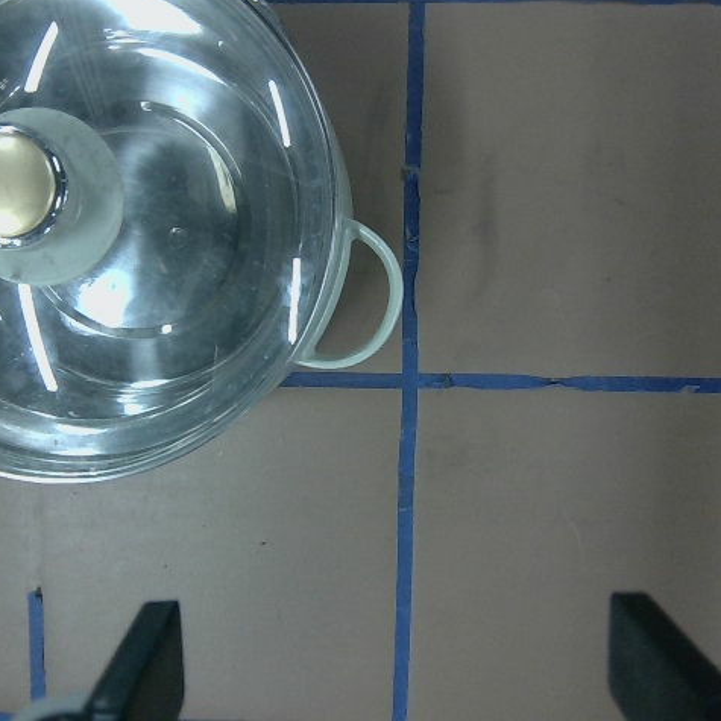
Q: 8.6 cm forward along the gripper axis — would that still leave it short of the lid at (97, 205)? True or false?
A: True
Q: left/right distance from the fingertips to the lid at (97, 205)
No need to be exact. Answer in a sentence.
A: The left/right gap between the gripper fingers and the lid at (97, 205) measures 11 cm left.
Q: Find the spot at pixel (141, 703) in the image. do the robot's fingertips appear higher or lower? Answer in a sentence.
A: In the image, the robot's fingertips appear higher than the spot at pixel (141, 703).
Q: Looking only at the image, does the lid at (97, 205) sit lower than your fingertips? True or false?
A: False.
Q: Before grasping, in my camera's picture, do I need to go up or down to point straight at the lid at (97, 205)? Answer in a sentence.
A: In this camera frame, the fingers aim at the lid at (97, 205) once they move up.
